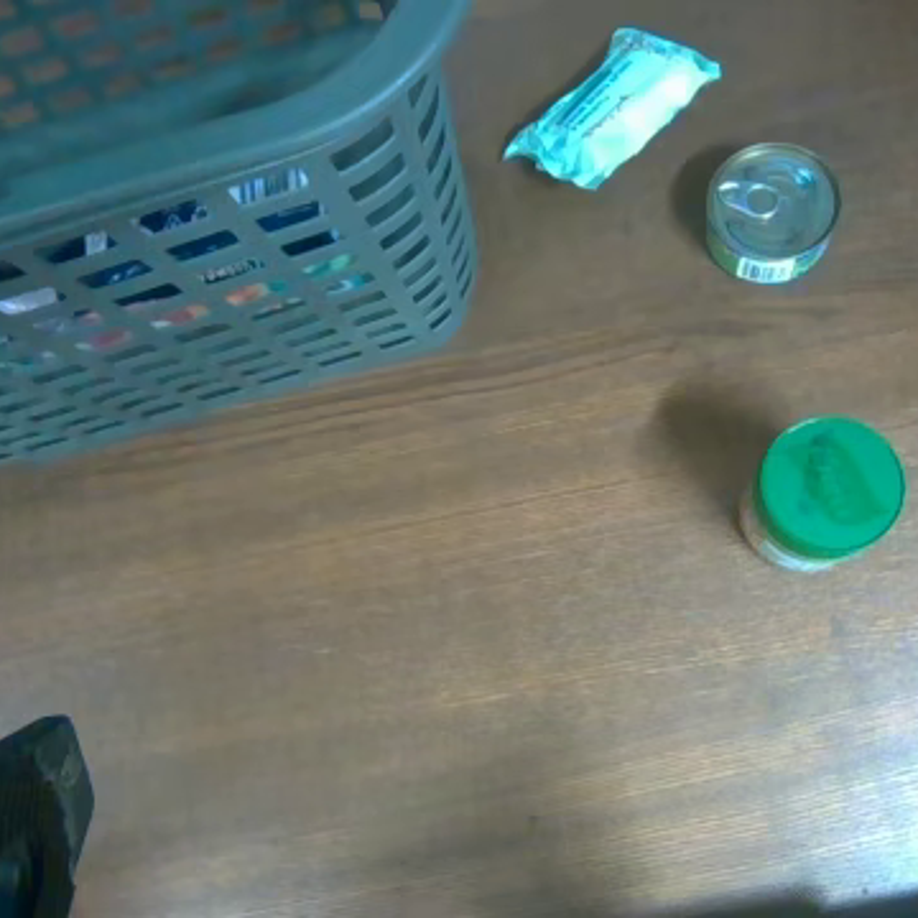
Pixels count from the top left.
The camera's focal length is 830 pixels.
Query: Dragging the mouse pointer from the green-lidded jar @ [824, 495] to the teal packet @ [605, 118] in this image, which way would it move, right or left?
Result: left
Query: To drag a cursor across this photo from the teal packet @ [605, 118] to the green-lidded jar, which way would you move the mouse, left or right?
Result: right
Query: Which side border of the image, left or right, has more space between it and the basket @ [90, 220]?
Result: right
